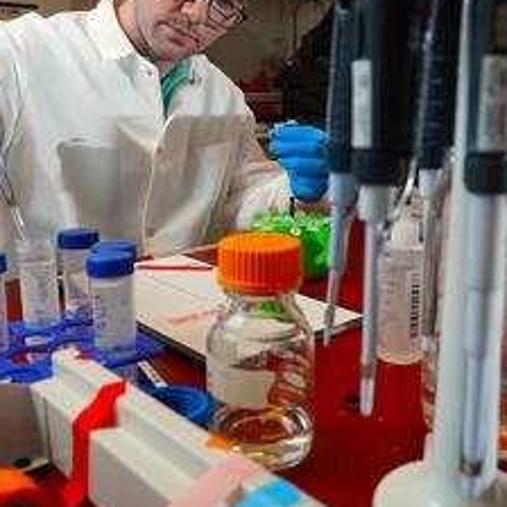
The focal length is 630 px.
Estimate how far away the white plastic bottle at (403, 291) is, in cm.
58.3
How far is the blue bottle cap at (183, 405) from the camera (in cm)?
45.4
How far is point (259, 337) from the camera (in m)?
0.45
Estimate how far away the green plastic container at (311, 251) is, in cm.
83.2
